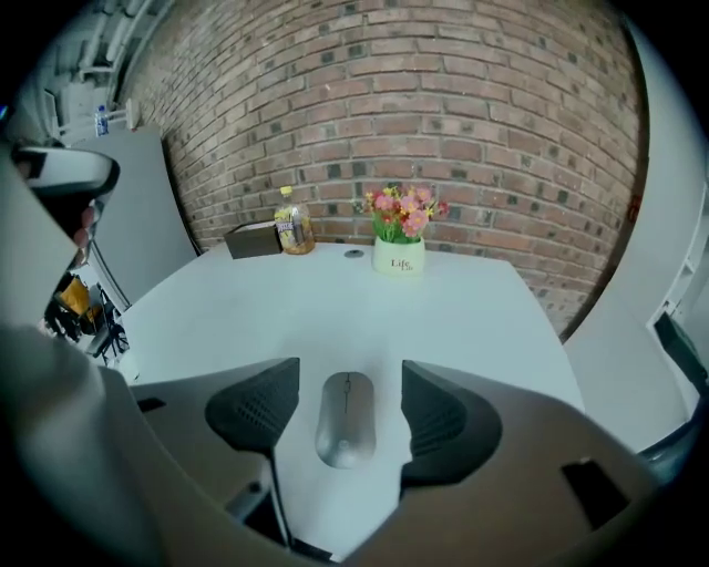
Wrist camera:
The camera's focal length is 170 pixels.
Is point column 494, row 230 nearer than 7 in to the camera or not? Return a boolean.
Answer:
false
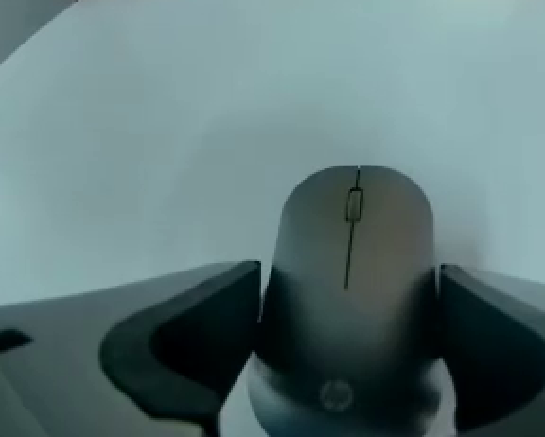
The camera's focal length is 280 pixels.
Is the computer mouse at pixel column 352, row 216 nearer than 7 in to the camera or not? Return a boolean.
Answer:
true
